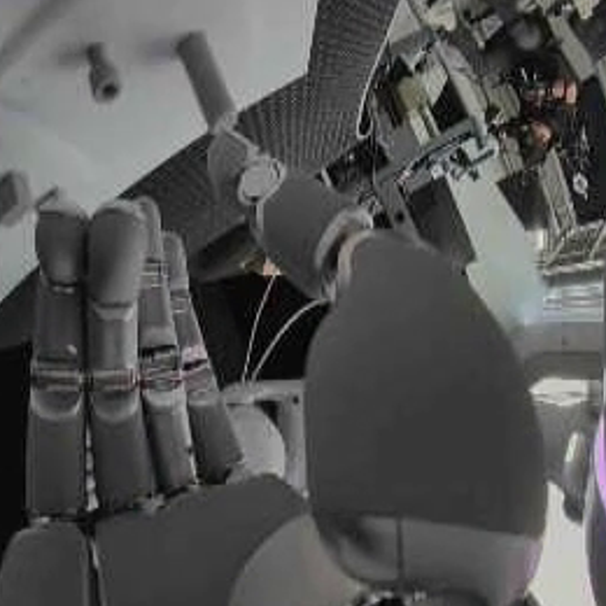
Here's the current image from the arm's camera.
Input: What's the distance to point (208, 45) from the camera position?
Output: ~131 mm.
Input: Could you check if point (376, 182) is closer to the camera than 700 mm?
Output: No.
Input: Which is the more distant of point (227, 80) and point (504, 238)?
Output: Point (504, 238).
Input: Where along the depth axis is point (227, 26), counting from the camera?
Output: ~139 mm.
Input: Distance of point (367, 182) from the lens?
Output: ~1101 mm.
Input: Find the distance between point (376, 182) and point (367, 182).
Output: ~34 mm.
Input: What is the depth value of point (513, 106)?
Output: ~2081 mm.
